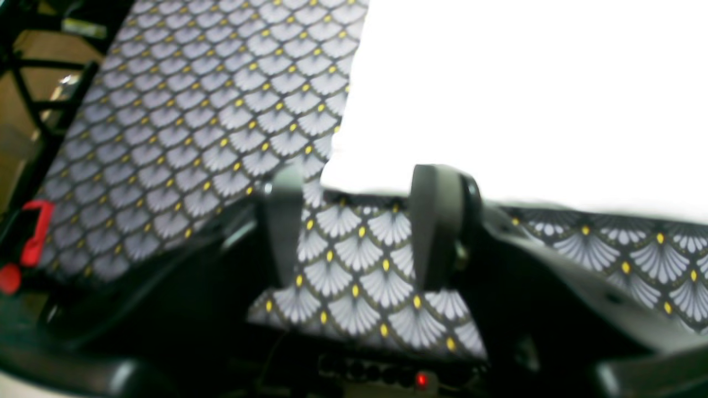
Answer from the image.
Input: Is the point at (641, 124) in front of the point at (84, 208), as seen from the camera?
Output: Yes.
Input: Guess how far the point at (565, 179) is from the lens. (in inches) Leave out the unit.
Output: 7.5
Input: Out of the point at (320, 67) and the point at (131, 51), which is closer in?
Output: point at (320, 67)
Input: Does the point at (357, 46) or the point at (300, 319) sit farther from the camera?
Output: point at (357, 46)
Input: how far away is the point at (641, 124) from the point at (357, 46)
(in inches) Leave out the unit.
Output: 8.6
